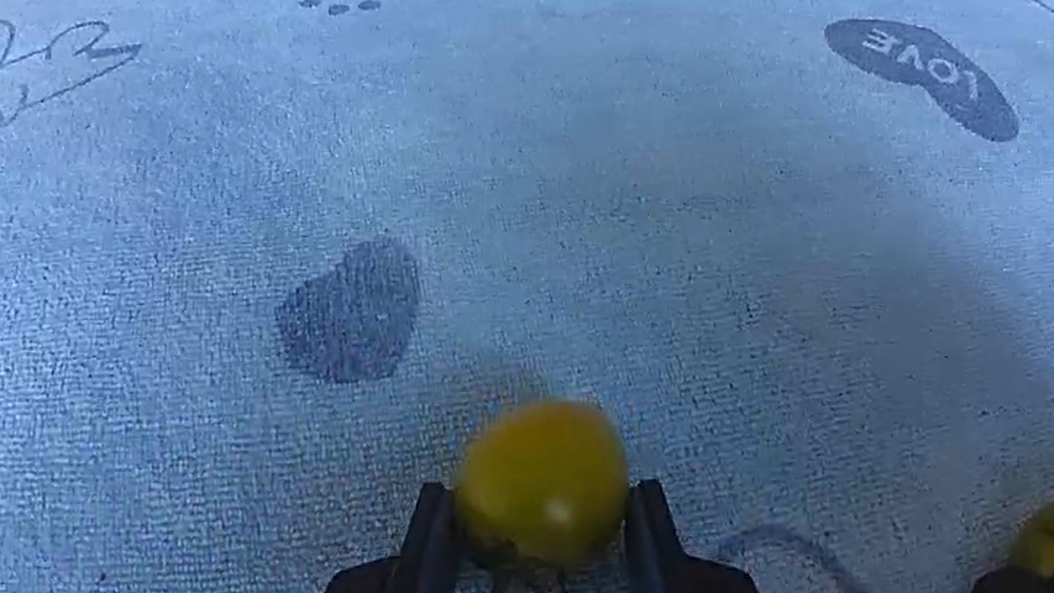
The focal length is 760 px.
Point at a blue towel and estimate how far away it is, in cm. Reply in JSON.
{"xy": [672, 185], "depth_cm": 19.3}
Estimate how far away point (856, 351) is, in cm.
16.4
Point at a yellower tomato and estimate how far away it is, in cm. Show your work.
Location: (541, 497)
Edges: (519, 405), (565, 576)
Span in the image = sqrt((565 - 519)**2 + (576 - 405)**2) = 177 px
True span ~ 2.8 cm
Distance = focal length * true span / span in the image = 760 * 2.8 / 177 = 12.0 cm
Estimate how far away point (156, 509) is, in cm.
12.5
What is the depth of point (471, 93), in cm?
21.2
